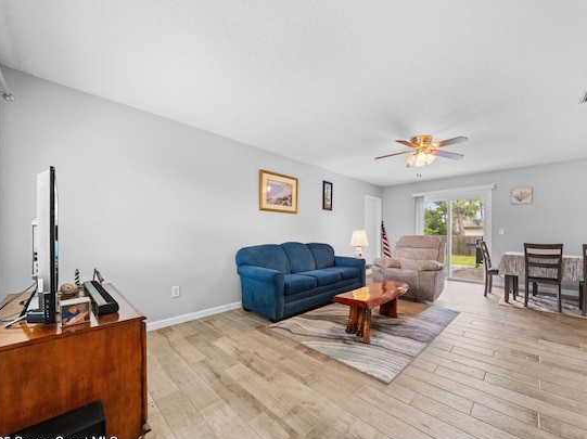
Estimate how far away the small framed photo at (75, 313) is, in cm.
116.4
